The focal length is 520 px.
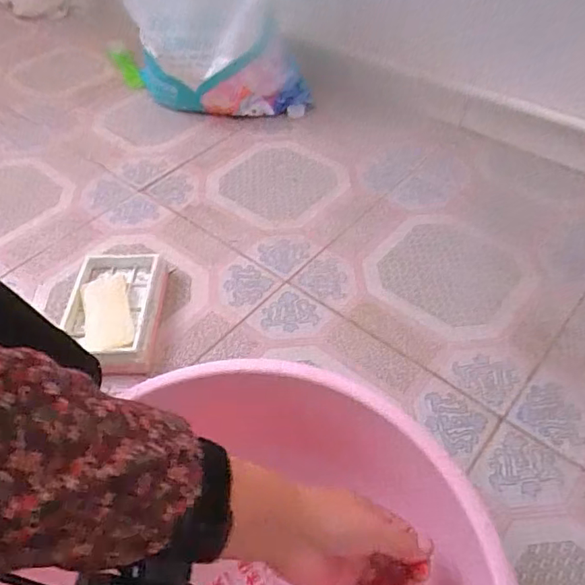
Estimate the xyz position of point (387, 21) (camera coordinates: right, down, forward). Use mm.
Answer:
(140, -399, 774)

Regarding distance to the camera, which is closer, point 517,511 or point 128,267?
point 517,511

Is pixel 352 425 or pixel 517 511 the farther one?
pixel 517 511

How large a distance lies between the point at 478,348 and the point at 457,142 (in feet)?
1.330

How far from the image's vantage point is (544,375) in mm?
569

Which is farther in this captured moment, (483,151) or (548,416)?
(483,151)

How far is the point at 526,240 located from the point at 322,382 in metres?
0.429

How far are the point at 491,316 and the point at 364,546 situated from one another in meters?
0.367

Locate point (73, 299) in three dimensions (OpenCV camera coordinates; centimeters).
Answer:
(-26.7, 0.9, 64.1)

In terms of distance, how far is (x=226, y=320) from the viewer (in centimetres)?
64.7

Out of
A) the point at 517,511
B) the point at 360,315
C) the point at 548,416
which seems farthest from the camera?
the point at 360,315

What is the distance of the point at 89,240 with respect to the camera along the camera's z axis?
752 mm

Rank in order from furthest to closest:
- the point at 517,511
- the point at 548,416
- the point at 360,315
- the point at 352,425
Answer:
the point at 360,315
the point at 548,416
the point at 517,511
the point at 352,425

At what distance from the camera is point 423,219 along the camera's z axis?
0.748m

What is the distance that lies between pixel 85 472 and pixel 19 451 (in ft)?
0.101

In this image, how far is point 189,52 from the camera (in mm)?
859

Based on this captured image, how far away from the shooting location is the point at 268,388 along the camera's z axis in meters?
0.443

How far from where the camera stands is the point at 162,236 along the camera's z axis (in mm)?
753

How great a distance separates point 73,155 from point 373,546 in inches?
31.61

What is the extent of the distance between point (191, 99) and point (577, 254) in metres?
0.649

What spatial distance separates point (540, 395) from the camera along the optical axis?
1.820 feet

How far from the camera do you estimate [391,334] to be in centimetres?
61.7

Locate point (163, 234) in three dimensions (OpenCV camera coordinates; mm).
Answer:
(-186, -84, 756)
